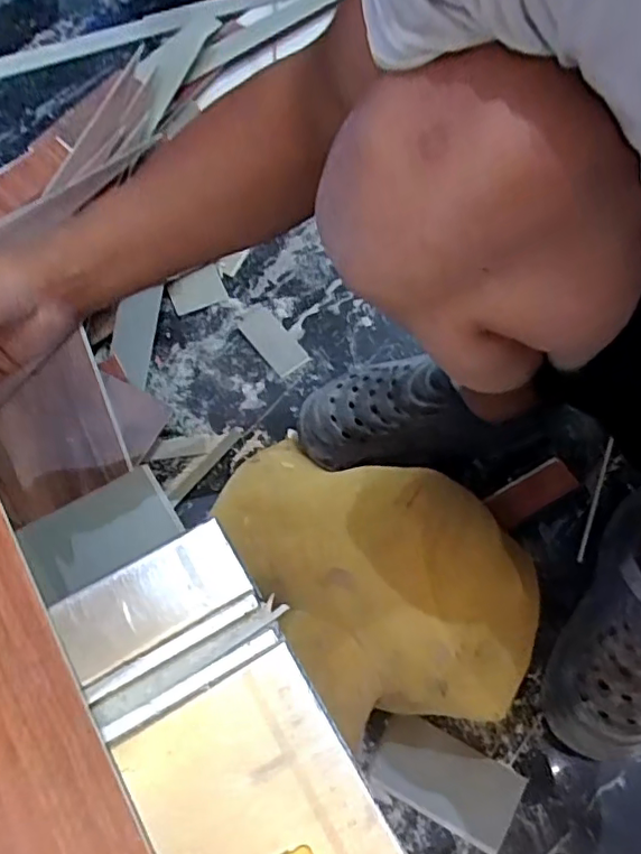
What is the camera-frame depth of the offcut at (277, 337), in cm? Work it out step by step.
Edges: (245, 310), (297, 370)
Actual span across the view ≈ 10.0 cm
Apparent span = √((297 − 245)² + (370 − 310)²) = 79 px
Focal length ≈ 630 px
Distance = focal length × actual span ÷ apparent span = 630 × 10.0 ÷ 79 = 79.7 cm
